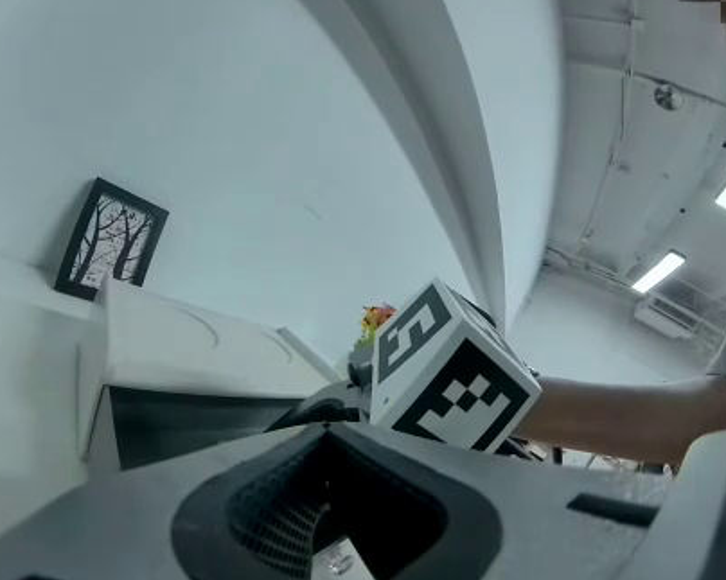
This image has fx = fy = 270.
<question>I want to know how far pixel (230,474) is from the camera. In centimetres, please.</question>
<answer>6.4 cm</answer>
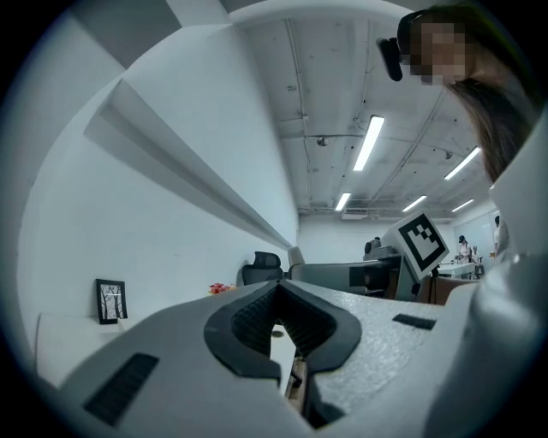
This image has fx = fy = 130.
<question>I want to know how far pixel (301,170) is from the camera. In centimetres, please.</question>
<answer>278.9 cm</answer>
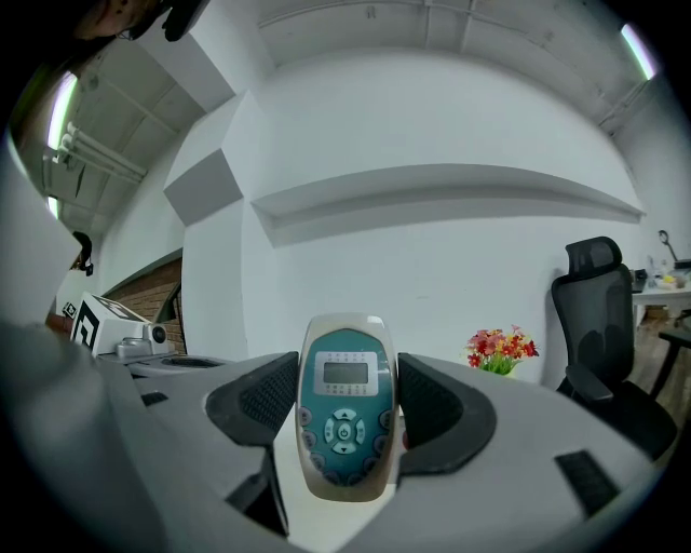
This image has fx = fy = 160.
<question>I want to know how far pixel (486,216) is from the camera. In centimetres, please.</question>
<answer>55.2 cm</answer>
